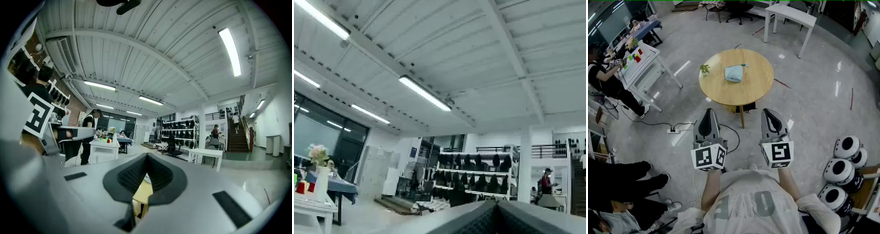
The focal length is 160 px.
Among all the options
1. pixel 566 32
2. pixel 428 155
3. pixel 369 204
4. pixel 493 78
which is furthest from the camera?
pixel 428 155

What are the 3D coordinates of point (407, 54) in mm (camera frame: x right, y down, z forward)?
(-571, -1050, 2719)

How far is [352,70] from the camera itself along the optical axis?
11.854 feet

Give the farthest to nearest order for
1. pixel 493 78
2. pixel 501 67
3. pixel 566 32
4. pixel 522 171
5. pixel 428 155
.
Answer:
pixel 428 155, pixel 522 171, pixel 493 78, pixel 501 67, pixel 566 32

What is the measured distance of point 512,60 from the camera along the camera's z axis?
1.913m

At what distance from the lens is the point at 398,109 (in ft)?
16.387

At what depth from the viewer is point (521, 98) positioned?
2.922 meters

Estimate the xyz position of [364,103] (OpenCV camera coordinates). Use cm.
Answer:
(-222.0, -40.1, 483.1)

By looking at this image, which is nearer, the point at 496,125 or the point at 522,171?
the point at 522,171

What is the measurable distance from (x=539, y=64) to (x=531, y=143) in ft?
6.407

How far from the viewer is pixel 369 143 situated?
580.5 centimetres

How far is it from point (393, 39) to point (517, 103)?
2.648 metres

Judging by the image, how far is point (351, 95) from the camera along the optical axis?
4.281 meters

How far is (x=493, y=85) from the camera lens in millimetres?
2765

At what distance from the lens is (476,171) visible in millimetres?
3308

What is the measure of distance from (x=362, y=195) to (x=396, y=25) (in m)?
5.356

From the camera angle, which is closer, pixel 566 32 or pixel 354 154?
pixel 566 32

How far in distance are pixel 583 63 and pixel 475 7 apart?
5.714 feet

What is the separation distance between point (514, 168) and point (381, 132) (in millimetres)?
4943

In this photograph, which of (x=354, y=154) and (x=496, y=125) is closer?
(x=496, y=125)

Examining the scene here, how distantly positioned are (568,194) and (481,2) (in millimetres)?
5271

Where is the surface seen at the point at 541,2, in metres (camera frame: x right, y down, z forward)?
(0.978, -1.278, 1.270)

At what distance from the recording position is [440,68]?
285.1 centimetres
